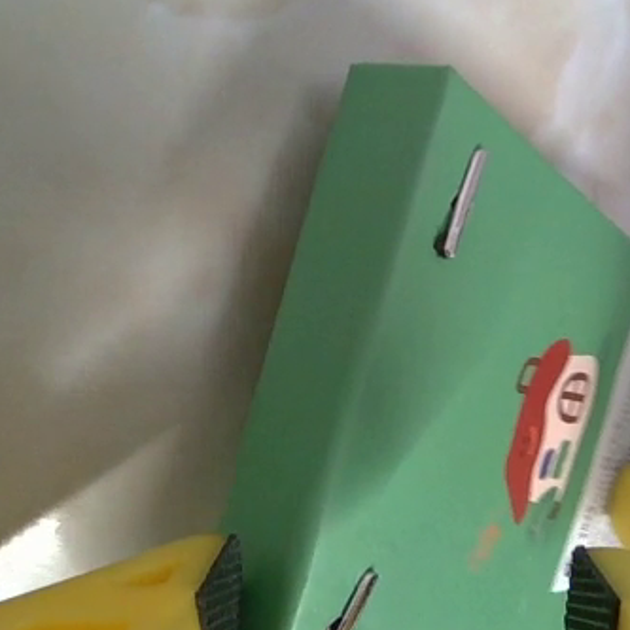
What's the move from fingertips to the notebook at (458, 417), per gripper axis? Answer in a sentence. The end effector reaches the notebook at (458, 417) with its fingertips after moving 0.7 centimetres right, 0.8 centimetres up and 2.5 centimetres forward.
